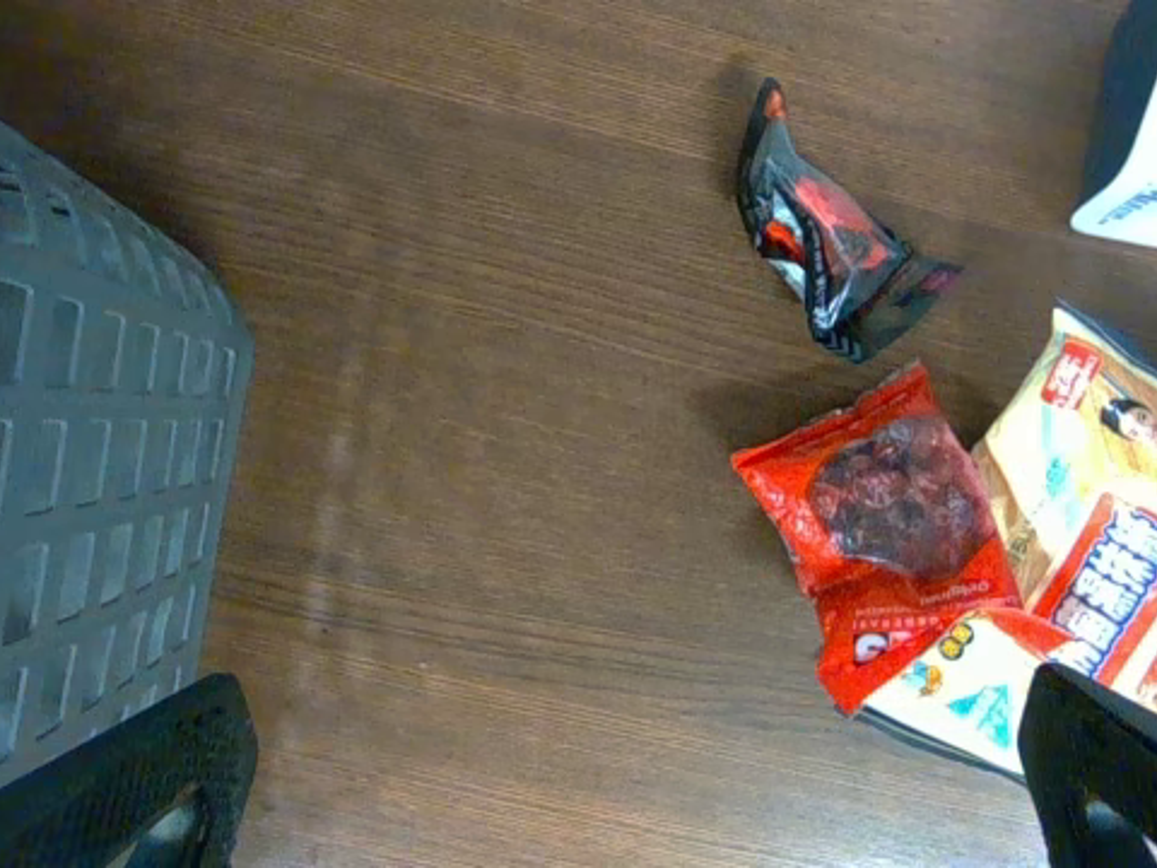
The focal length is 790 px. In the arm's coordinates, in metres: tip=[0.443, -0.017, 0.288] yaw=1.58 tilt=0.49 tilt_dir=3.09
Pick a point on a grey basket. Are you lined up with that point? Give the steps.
Grey basket: at (59, 338)
Spot straight below the gripper: (619, 520)
Error right in the picture ~ -0.160 m
Error up in the picture ~ 0.062 m
Picture right, in the arm's axes = (cos(yaw), sin(yaw)) = (cos(1.58), sin(1.58)) = (-0.009, 1.000)
Picture up, in the arm's axes = (-sin(yaw), cos(yaw)) = (-1.000, -0.009)
Move = error right * picture right + error up * picture up = -0.160 * (-0.009, 1.000) + 0.062 * (-1.000, -0.009) = (-0.061, -0.161) m
Target = tip + move = (0.443, -0.017) + (-0.061, -0.161) = (0.382, -0.178) m
Distance to move = sqrt((-0.061)**2 + (-0.161)**2) = 0.172 m
Lined up (within 0.02 m)? 0.172 >= 0.02, so no
